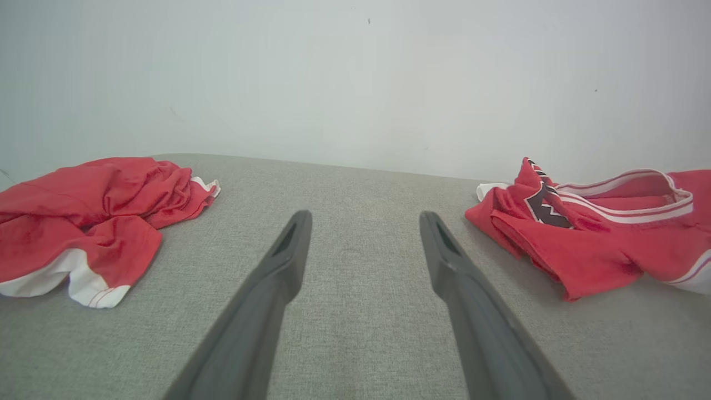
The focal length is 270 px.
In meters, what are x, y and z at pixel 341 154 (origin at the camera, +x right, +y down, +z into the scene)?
(-0.036, -0.146, 0.674)

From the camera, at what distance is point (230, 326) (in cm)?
6.2

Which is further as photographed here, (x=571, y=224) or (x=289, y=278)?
(x=571, y=224)

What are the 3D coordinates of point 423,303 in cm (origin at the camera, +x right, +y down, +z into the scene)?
(6.0, 8.1, 23.7)

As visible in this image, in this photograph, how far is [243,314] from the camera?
0.065 m

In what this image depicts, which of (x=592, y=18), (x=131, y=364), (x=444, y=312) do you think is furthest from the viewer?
(x=592, y=18)

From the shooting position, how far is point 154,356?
176 millimetres

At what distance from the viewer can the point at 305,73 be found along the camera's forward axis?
1.893ft

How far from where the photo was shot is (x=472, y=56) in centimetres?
58.5

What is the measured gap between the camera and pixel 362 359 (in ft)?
0.638

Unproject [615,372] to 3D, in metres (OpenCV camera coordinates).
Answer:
(0.213, 0.132, 0.206)

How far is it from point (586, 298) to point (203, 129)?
74.6 centimetres

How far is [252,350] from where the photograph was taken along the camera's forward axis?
59 millimetres

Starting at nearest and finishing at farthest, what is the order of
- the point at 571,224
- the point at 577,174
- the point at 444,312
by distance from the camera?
1. the point at 444,312
2. the point at 571,224
3. the point at 577,174

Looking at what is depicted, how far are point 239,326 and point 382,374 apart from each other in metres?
0.160

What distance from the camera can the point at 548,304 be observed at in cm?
25.4

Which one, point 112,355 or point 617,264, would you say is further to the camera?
point 617,264

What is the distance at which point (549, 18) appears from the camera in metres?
0.555

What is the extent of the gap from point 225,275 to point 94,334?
0.096 m

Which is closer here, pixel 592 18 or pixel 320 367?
pixel 320 367

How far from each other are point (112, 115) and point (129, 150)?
0.274ft

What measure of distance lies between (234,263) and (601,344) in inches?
13.38

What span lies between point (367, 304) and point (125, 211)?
9.95 inches
